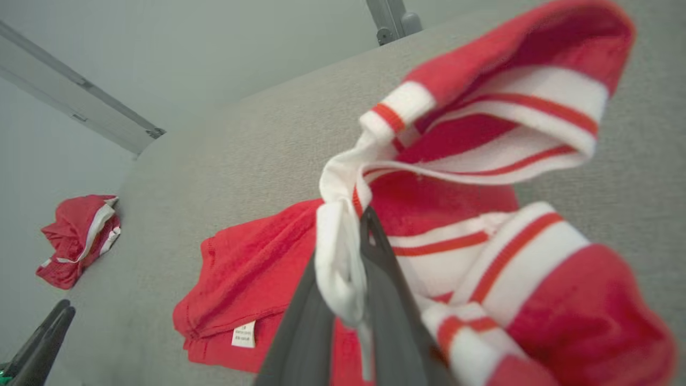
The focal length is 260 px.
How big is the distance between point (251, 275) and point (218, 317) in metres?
0.053

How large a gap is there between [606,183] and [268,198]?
0.293m

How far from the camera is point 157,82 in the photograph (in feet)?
2.760

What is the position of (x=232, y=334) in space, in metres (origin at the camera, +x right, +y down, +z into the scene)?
(-0.097, 0.127, 0.230)

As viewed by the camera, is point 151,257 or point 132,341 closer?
point 132,341

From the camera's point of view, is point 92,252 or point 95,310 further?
point 92,252

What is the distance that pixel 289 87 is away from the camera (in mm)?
429

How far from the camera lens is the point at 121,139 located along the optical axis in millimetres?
969

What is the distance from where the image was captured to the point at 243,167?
1.177 ft

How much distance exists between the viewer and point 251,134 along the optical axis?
39.7 centimetres

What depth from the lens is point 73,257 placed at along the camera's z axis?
0.424 m

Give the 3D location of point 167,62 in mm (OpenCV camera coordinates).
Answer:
(-520, -385, 770)

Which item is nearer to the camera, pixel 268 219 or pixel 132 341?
pixel 268 219

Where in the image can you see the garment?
[455, 176]

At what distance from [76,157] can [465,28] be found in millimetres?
1165

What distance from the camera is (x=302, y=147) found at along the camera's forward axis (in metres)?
0.320

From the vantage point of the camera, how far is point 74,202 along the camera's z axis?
0.472 m

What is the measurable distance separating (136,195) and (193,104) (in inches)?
20.97
